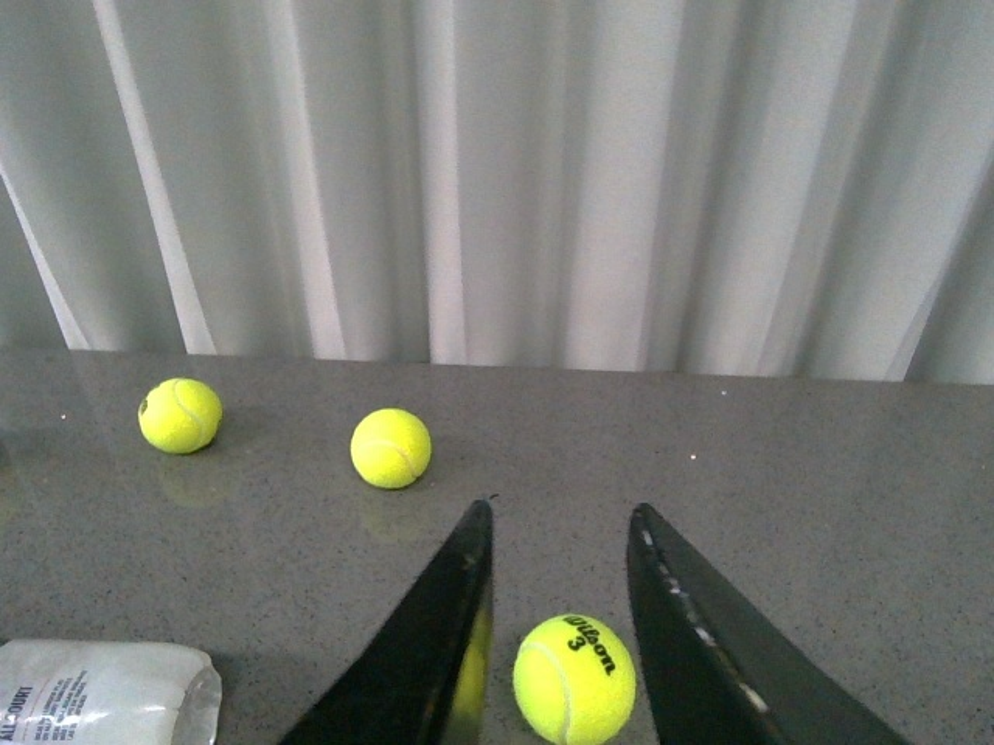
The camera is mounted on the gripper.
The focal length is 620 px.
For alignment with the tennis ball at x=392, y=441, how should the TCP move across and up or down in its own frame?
Left: 9.5 cm, then down: 22.5 cm.
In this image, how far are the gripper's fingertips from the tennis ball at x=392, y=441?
41.4 cm.
